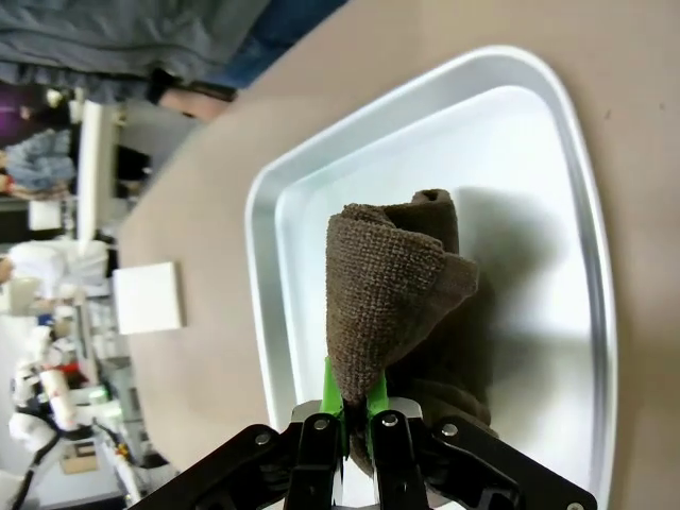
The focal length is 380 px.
In this picture, how far from the camera is point (327,473)? (in inches)
That's 3 inches.
What's the depth of point (347,16) in this frame? (in inches)
Looks like 11 inches.
How far back from the lens is point (329,407)? (in inches)
5 inches from the camera.
Distance from camera: which is greater, point (56,151) or point (169,414)?
Point (56,151) is the farther one.
